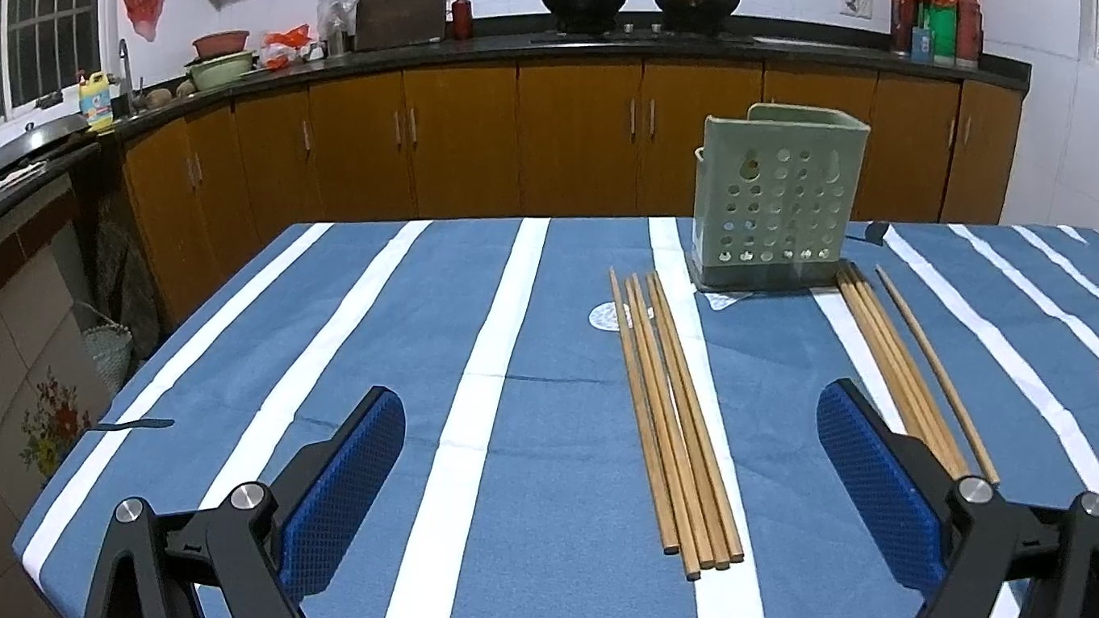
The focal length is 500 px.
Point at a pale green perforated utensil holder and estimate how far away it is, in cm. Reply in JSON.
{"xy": [776, 177], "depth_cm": 36.1}
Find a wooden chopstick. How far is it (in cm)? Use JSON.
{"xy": [669, 538], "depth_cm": 20.0}
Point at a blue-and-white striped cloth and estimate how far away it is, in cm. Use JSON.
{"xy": [507, 615], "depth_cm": 16.3}
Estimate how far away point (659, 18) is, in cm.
187.5
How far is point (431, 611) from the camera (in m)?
0.159
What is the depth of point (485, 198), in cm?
161.2
